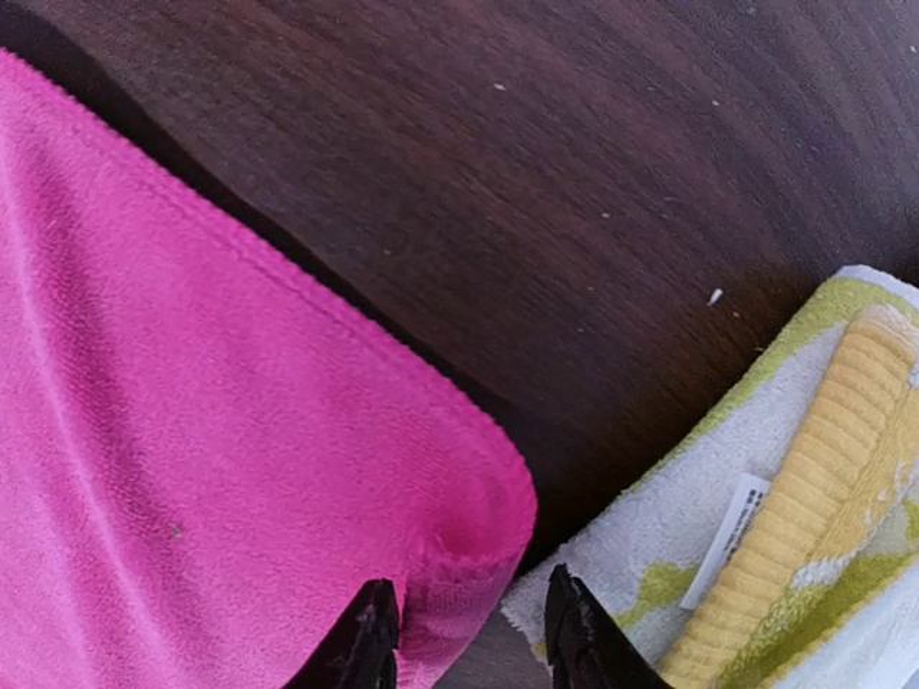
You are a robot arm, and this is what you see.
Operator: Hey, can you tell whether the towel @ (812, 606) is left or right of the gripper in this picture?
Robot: right
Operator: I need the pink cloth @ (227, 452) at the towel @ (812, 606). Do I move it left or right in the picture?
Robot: right
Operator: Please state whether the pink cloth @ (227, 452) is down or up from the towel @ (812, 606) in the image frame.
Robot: up
